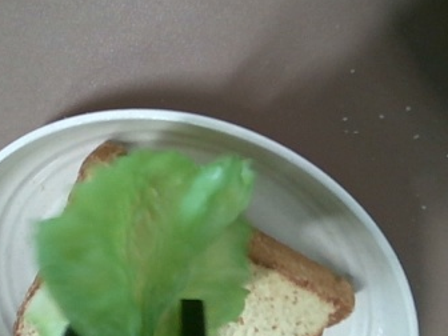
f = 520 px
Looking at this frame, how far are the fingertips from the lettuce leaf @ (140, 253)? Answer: about 0.038 m
